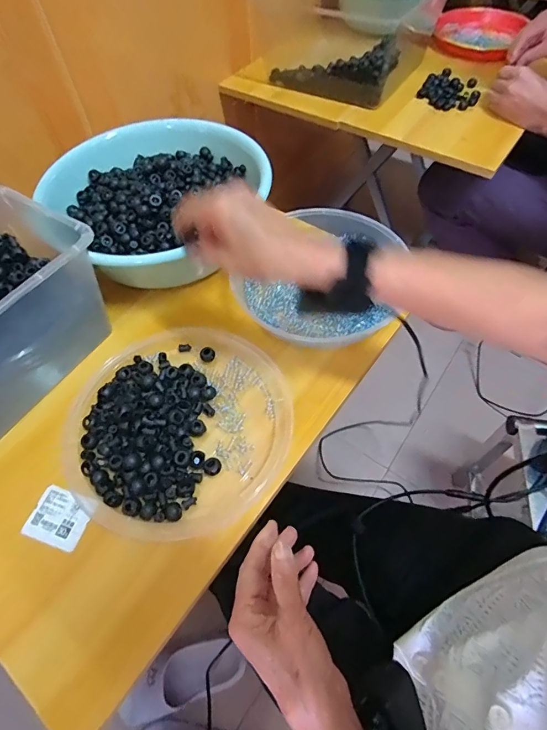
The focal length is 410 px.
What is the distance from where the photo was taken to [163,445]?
0.408 metres

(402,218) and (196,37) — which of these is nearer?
(196,37)

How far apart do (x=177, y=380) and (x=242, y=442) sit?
10.6 centimetres

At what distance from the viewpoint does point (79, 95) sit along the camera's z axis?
2.086 feet

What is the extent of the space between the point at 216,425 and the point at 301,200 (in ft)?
2.903

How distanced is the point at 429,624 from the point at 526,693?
0.343 feet

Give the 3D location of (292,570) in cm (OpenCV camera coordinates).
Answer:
(1.4, 15.1, 30.0)

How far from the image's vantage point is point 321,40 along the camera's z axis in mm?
904

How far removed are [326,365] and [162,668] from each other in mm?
623

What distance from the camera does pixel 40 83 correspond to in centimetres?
58.3

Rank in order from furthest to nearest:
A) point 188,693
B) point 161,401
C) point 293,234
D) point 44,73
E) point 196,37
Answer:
point 196,37 → point 188,693 → point 44,73 → point 161,401 → point 293,234

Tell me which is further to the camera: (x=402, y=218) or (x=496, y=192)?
(x=402, y=218)

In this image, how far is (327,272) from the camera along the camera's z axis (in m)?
0.320

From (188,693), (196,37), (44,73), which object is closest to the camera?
(44,73)

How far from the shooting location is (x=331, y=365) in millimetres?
482

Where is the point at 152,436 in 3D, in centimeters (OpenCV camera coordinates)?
(-12.1, 7.1, 40.5)

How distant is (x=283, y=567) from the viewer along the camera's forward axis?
299 millimetres

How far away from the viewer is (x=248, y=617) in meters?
0.289

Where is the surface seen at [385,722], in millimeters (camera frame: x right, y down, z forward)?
(76, 243, 276)

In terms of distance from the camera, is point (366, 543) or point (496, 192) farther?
point (496, 192)

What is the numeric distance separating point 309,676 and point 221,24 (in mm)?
1012

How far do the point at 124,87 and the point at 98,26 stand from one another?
0.089 metres

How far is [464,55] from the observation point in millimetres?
831
